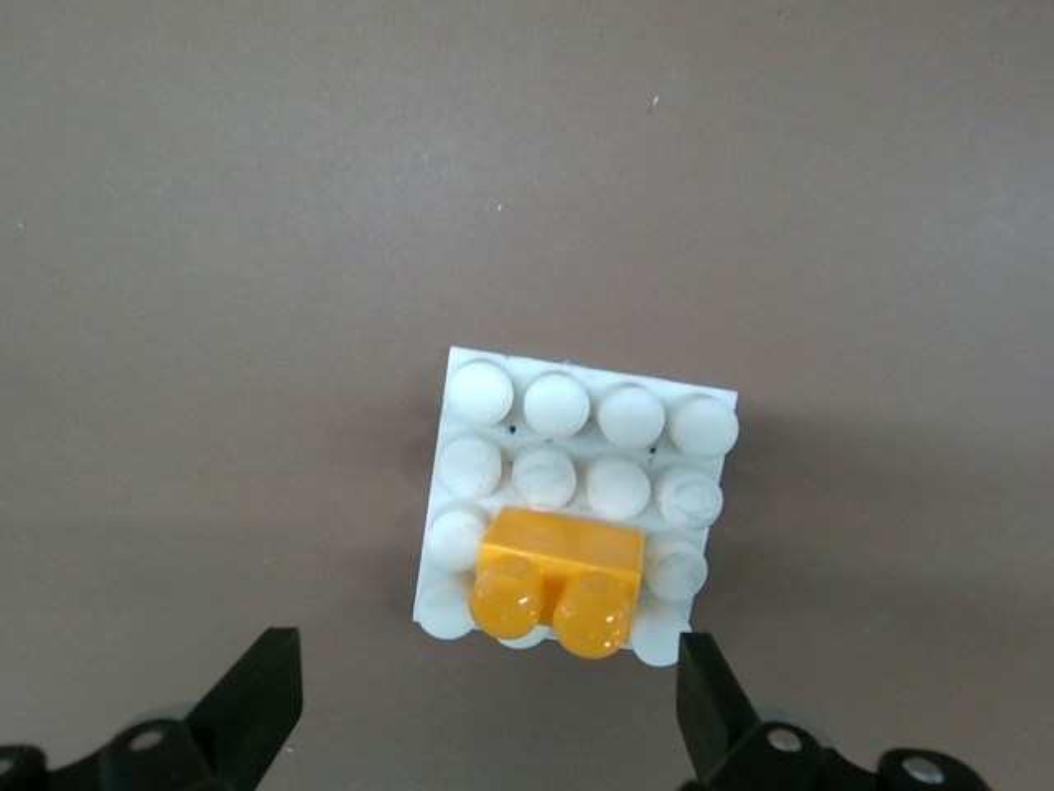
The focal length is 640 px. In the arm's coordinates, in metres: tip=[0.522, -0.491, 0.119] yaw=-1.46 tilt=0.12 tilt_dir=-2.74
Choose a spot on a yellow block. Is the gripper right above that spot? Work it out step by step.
Yellow block: pixel (550, 569)
Going straight down, the gripper lands at: (499, 488)
Error right in the image ≈ 0.020 m
Error up in the image ≈ -0.018 m
Image right, in the arm's axes = (cos(yaw), sin(yaw)) = (cos(-1.46), sin(-1.46)) = (0.111, -0.994)
Image up, in the arm's axes = (-sin(yaw), cos(yaw)) = (0.994, 0.111)
Move = error right × image right + error up × image up = 0.020 × (0.111, -0.994) + (-0.018) × (0.994, 0.111) = (-0.016, -0.022) m
Target = tip + move = (0.522, -0.491) + (-0.016, -0.022) = (0.506, -0.513) m
Distance to move = √((-0.016)² + (-0.022)²) = 0.027 m
Lined up (within 0.02 m)? 0.027 ≥ 0.02, so no
